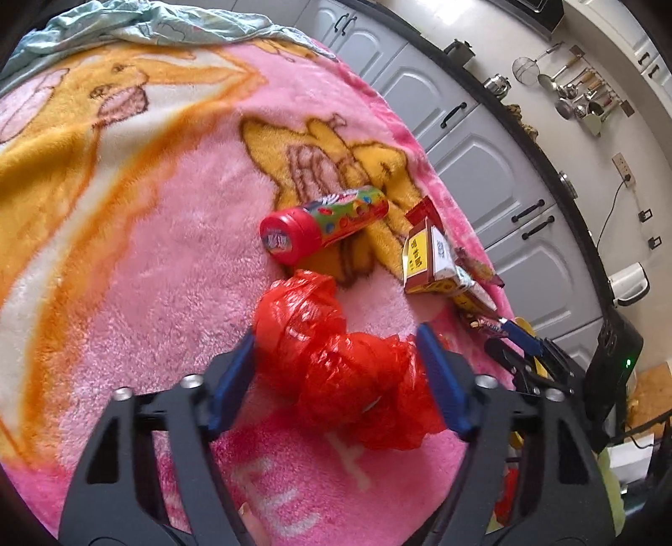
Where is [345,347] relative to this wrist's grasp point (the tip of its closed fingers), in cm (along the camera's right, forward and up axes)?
(0.4, -4.1, 0.7)

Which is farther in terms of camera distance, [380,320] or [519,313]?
[519,313]

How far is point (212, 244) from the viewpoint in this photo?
0.430ft

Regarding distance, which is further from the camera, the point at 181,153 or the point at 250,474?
the point at 181,153

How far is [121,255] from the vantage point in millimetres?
99

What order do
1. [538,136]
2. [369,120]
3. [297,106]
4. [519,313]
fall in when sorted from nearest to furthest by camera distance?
[297,106]
[369,120]
[519,313]
[538,136]

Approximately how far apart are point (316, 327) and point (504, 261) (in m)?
0.854

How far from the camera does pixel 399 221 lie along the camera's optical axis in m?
0.239

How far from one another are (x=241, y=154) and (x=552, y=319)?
3.102 ft

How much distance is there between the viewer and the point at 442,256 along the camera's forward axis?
19.0 cm

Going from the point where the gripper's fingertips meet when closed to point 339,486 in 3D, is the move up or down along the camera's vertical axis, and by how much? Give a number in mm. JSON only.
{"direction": "down", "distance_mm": 85}

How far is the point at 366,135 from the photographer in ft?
0.951

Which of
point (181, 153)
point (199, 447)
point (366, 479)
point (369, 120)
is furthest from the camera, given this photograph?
point (369, 120)

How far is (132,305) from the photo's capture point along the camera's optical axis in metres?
0.094

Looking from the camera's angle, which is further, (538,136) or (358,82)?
(538,136)

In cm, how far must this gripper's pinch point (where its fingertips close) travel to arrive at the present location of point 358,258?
7.2

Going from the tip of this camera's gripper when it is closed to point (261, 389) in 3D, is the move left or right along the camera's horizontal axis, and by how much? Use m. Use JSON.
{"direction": "left", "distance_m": 0.036}

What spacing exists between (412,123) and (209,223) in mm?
943

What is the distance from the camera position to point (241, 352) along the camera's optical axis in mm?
88

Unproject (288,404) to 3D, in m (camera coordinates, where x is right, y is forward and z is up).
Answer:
(-0.024, 0.115, -0.069)

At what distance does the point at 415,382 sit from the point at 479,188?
0.836 m

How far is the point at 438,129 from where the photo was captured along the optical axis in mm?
770

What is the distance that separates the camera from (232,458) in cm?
8.8

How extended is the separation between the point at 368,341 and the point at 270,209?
0.110 metres

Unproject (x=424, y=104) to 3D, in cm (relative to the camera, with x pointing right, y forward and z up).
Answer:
(32.4, 77.1, 59.5)

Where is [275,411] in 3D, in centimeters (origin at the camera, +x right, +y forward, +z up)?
(-3.0, 11.0, -7.0)

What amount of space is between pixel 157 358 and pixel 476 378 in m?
0.130
